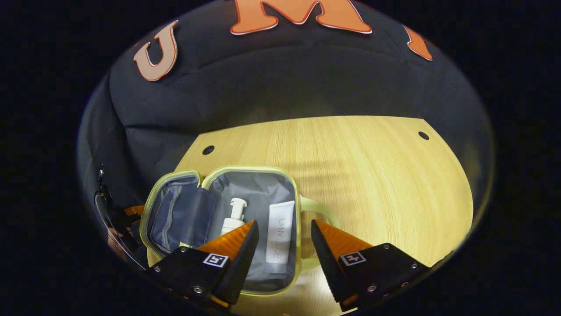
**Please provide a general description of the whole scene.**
A two-fingered gripper with black and orange parts is positioned over a light wood-grain surface, where a case with yellow-green edges holds a white pump-topped bottle and a white tube. Behind the surface is a dark fabric backdrop bearing large orange and pale letters.

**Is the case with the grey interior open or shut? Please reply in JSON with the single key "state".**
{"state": "open"}

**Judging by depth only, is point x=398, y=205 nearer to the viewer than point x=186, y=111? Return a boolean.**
true

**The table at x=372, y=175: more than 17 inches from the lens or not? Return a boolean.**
false

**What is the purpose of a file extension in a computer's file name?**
A file extension indicates the file's format and helps the operating system select a suitable program to open it.

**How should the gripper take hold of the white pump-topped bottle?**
It should grasp the bottle gently around its body and avoid pressing down on the pump.

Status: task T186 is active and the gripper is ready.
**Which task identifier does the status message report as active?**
Task T186

